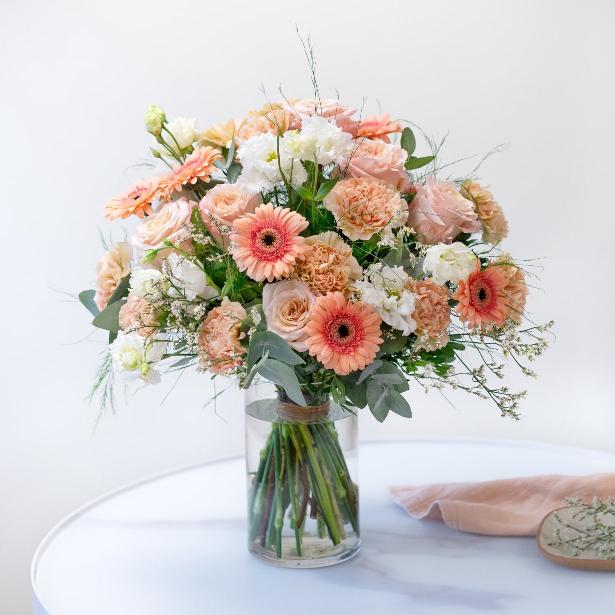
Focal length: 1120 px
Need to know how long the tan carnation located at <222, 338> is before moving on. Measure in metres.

0.068 metres

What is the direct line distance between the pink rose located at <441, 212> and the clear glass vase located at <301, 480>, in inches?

11.5 inches

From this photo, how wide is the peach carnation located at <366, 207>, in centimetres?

7.5 centimetres

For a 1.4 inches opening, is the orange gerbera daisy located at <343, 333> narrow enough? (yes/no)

No

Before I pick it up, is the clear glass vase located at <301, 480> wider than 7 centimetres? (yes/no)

Yes

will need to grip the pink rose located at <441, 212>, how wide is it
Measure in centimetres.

6.6 centimetres

